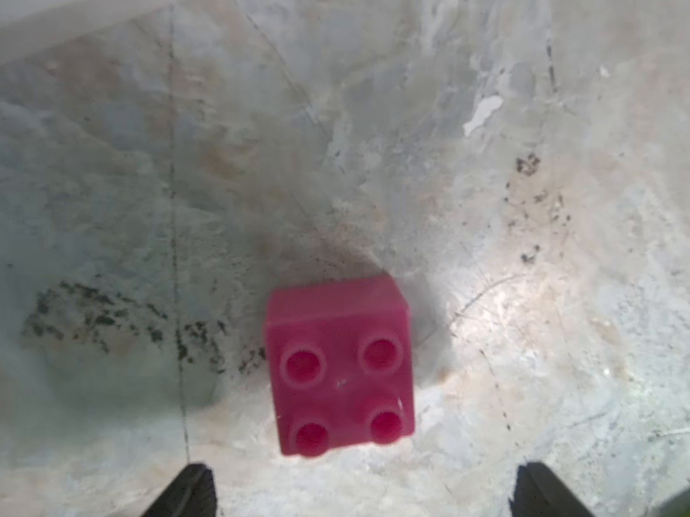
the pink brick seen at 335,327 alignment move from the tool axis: Left 0.6 cm, up 2.9 cm.
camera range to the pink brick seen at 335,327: 9.4 cm.
